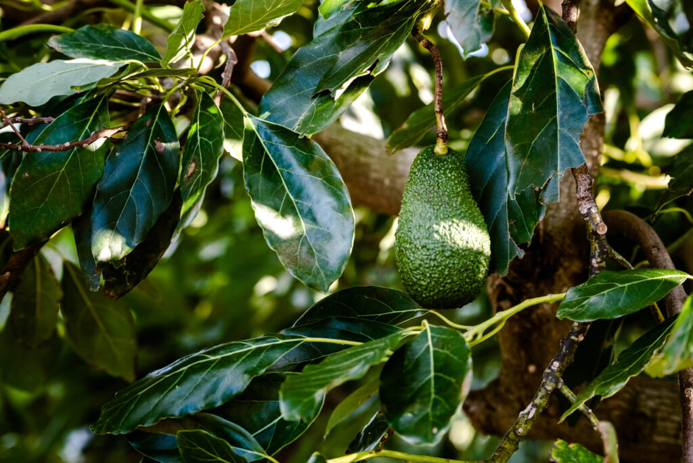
Operator: Based on this photo, what's the distance between the spot at 107,244 and the leaf at pixel 191,382, in mm? No need to be exact. Write numbers in words.
Robot: one hundred eighteen millimetres
Operator: What's the range from the camera to the avocado, in mm? No need to be exact. Write numbers in words.
Robot: five hundred seventy millimetres
Operator: If you stretched a string from the avocado at pixel 441,233 straight to the avocado stem at pixel 438,91, how long would it be, in mm? No need to be exact. Write numbers in words.
Robot: one hundred one millimetres
Operator: Quick one: depth of the spot at 246,132, in mm? No need to be exact. Write numbers in words.
Robot: six hundred thirty-three millimetres
Operator: what depth is the spot at 319,327 at
Measure in mm. No need to be exact. Write numbers in words.
Robot: six hundred twenty millimetres
Operator: Between the spot at 568,272 and the spot at 319,327, what's the distance, in mm? No need to be exact. Write numbers in words.
Robot: two hundred eighty-two millimetres
Operator: What is the distance between the camera and the avocado stem, in mm? No need to be exact. Write numbers in words.
Robot: six hundred one millimetres
